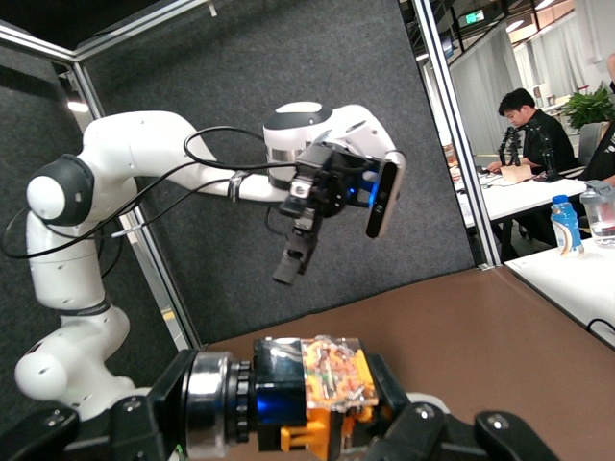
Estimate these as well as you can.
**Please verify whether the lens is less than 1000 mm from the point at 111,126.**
yes

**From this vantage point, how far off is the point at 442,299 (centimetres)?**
118.4 cm

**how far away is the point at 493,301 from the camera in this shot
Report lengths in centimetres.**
106.4 cm

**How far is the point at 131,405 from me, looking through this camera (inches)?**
4.4 in

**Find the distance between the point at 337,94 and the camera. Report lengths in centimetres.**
132.7 cm

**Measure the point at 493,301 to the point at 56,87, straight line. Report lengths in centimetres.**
157.8 cm

